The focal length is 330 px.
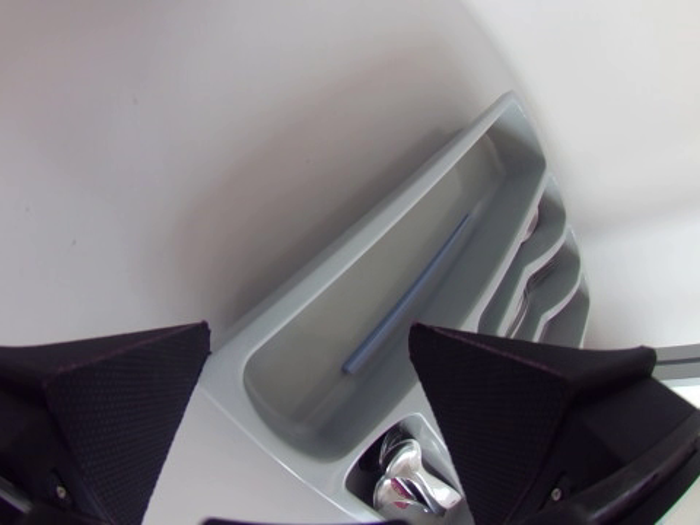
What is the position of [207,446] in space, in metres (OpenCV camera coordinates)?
(-0.069, 0.095, 0.138)

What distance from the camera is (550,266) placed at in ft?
1.12

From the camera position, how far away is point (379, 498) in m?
0.18

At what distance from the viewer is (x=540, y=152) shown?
288 millimetres

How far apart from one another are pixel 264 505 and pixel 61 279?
6.39 inches

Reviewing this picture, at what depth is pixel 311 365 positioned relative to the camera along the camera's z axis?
17.6 centimetres

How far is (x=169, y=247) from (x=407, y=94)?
0.751 ft

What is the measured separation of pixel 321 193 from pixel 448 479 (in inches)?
8.99

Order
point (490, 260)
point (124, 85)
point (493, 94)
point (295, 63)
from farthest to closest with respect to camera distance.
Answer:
point (493, 94) → point (490, 260) → point (295, 63) → point (124, 85)

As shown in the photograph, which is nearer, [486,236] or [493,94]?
[486,236]

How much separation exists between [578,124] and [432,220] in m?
0.45

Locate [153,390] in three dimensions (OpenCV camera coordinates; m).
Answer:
(-0.045, 0.031, 0.064)

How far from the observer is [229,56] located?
0.547 ft

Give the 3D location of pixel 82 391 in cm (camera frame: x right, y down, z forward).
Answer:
(-4.4, 2.3, 3.9)

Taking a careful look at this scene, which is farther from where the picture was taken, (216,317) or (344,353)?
(344,353)

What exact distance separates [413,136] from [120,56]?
0.726ft

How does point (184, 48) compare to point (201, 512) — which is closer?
point (201, 512)

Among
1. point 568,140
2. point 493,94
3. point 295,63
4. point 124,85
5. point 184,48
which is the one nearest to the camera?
point 124,85

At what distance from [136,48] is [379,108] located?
178 millimetres

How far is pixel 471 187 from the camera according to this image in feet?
0.95

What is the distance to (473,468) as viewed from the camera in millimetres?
67

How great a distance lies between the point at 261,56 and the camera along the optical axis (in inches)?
7.09

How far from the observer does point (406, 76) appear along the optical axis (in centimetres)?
26.3
